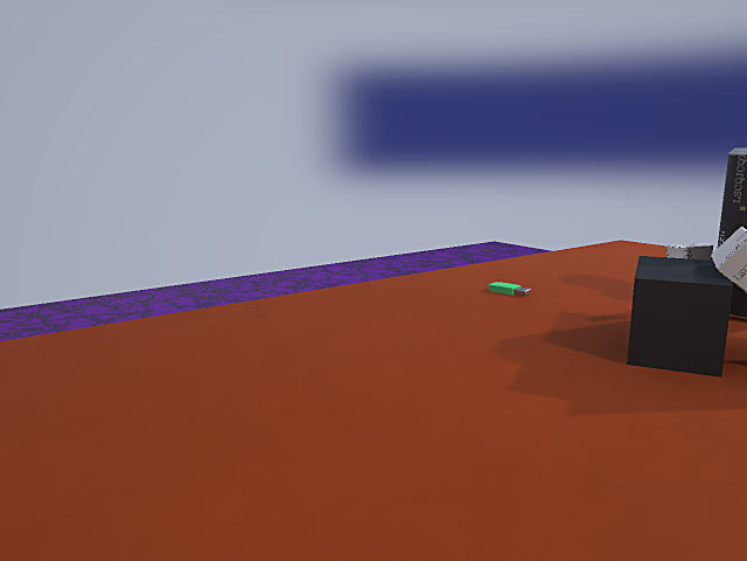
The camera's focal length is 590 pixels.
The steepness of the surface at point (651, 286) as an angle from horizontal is 89°.
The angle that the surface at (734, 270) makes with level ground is 90°.
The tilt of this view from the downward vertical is 77°.
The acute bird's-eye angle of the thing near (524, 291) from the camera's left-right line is 42°.
